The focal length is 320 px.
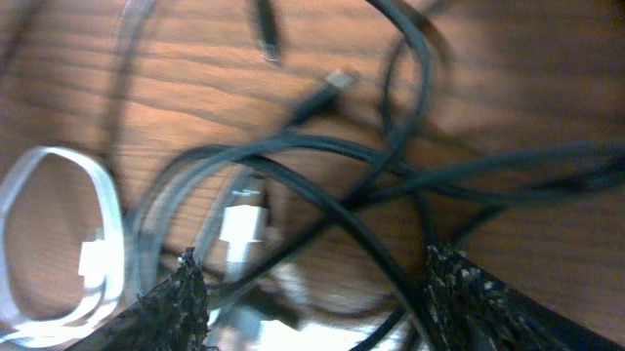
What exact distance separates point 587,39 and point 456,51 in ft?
0.132

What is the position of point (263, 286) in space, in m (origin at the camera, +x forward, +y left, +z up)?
(0.135, 0.020, -0.048)

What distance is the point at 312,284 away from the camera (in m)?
0.128

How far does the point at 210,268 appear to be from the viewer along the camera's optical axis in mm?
144

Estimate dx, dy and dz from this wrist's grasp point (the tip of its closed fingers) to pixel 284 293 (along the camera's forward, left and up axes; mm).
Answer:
(37, 10, -15)

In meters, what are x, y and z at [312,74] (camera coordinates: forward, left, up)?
(0.138, -0.001, 0.043)

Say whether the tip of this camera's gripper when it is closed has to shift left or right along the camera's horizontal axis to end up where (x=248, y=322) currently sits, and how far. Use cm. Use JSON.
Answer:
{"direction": "left", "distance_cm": 2.6}

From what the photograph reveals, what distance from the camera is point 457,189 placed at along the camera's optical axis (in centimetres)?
11.4

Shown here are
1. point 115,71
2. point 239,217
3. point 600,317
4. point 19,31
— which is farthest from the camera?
point 19,31

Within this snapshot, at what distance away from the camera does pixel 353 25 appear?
13.4cm

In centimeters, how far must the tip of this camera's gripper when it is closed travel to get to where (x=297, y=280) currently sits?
3.7

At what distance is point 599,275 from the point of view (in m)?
0.098

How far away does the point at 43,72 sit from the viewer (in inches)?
7.84

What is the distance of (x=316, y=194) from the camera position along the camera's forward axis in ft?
0.430

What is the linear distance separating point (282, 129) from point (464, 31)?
0.081 m

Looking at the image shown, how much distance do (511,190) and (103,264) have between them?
0.631ft

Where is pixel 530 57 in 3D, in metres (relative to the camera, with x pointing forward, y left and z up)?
(0.111, -0.078, 0.041)

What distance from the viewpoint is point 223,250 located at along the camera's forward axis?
0.143 meters

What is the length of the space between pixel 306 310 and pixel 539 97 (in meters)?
0.117

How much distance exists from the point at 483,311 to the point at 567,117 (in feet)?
0.260

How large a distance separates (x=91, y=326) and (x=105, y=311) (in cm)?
1.2

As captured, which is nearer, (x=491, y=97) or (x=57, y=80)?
(x=491, y=97)

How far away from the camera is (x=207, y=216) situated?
14.8 centimetres

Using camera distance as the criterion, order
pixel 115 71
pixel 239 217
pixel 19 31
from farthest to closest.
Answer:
pixel 19 31 > pixel 115 71 > pixel 239 217

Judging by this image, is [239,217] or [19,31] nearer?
[239,217]

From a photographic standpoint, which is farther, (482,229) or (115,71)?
(115,71)

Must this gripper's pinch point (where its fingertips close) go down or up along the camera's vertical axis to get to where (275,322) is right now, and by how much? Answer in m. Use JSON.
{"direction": "down", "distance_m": 0.027}
